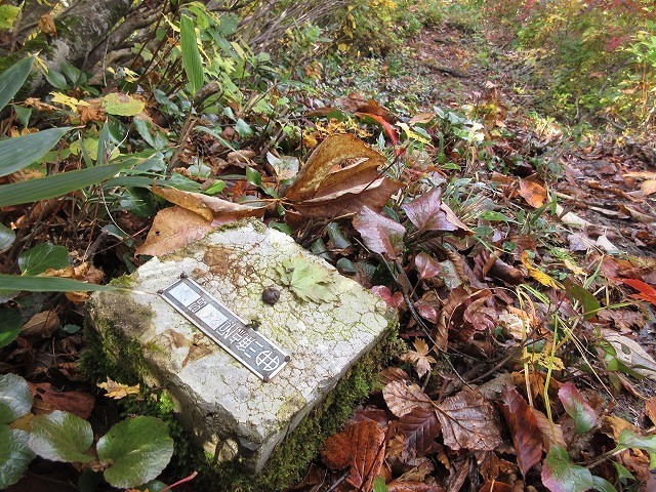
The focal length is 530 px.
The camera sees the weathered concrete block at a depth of 338 millimetres.
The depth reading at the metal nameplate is 360 millimetres.
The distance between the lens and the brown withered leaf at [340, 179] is 492 millimetres.
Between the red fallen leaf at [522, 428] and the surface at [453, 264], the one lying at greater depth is the surface at [453, 264].
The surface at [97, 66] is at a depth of 580 millimetres.
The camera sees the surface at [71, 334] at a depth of 401 millimetres.
